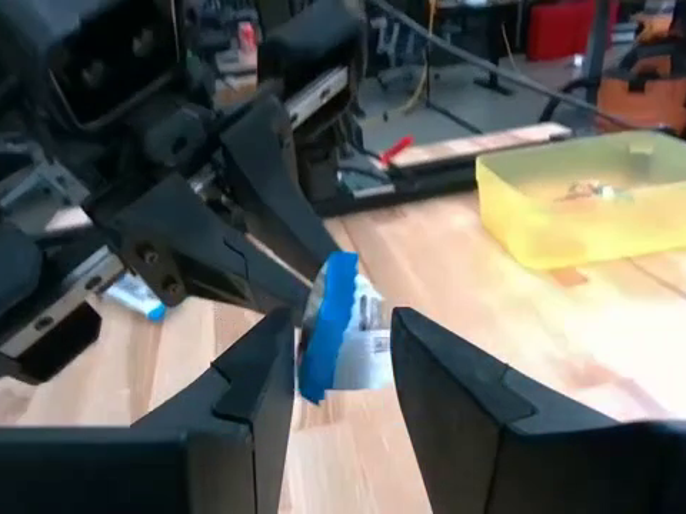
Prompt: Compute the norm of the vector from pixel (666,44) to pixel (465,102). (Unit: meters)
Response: 1.372 m

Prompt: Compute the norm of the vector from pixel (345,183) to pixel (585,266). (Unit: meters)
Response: 0.264 m

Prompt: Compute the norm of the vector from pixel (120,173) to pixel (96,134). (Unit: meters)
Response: 0.014 m

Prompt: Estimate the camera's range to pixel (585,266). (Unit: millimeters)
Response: 407 mm

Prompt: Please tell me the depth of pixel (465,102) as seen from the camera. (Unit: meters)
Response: 3.796 m

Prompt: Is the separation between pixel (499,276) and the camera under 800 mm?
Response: yep

